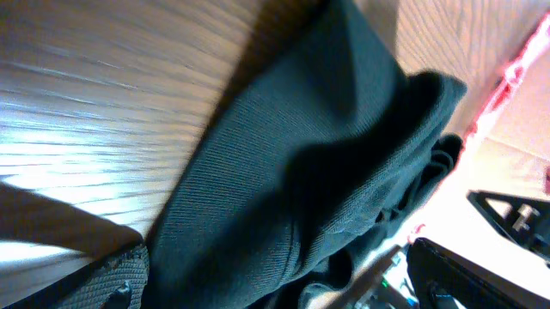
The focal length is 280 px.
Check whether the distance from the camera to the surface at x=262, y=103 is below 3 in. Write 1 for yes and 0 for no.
0
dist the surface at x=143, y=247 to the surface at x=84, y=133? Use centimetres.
4.5 cm
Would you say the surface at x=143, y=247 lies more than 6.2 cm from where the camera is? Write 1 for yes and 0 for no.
1
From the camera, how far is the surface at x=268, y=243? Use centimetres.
10.7 cm
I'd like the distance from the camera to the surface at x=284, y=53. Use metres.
0.094 m
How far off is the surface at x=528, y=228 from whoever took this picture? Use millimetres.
345 mm
